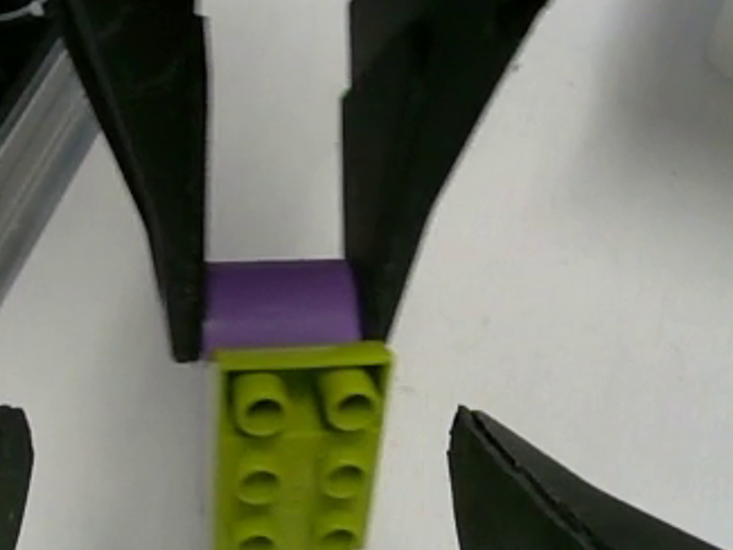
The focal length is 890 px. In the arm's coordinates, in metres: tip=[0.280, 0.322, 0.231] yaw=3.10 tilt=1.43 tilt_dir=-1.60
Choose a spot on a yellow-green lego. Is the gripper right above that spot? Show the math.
Yellow-green lego: at (303, 409)
Going straight down, the gripper lands at: (247, 461)
Gap right in the image ≈ 0.010 m
Gap up in the image ≈ 0.007 m
Image right, in the arm's axes = (cos(yaw), sin(yaw)) = (cos(3.10), sin(3.10)) = (-0.999, 0.042)
Image up, in the arm's axes = (-sin(yaw), cos(yaw)) = (-0.042, -0.999)
Move = gap right · image right + gap up · image up = 0.010 · (-0.999, 0.042) + 0.007 · (-0.042, -0.999) = (-0.010, -0.007) m
New position = tip + move = (0.280, 0.322) + (-0.010, -0.007) = (0.270, 0.315) m
Length of the move = √((-0.010)² + (-0.007)²) = 0.012 m
Lined up (within 0.02 m)? 0.012 < 0.02, so yes
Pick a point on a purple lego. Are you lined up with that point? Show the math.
Purple lego: at (262, 303)
Going straight down, the gripper lands at: (247, 461)
Gap right in the image ≈ 0.002 m
Gap up in the image ≈ 0.032 m
Image right, in the arm's axes = (cos(yaw), sin(yaw)) = (cos(3.10), sin(3.10)) = (-0.999, 0.042)
Image up, in the arm's axes = (-sin(yaw), cos(yaw)) = (-0.042, -0.999)
Move = gap right · image right + gap up · image up = 0.002 · (-0.999, 0.042) + 0.032 · (-0.042, -0.999) = (-0.003, -0.032) m
New position = tip + move = (0.280, 0.322) + (-0.003, -0.032) = (0.277, 0.290) m
Length of the move = √((-0.003)² + (-0.032)²) = 0.032 m
Lined up (within 0.02 m)? 0.032 ≥ 0.02, so no
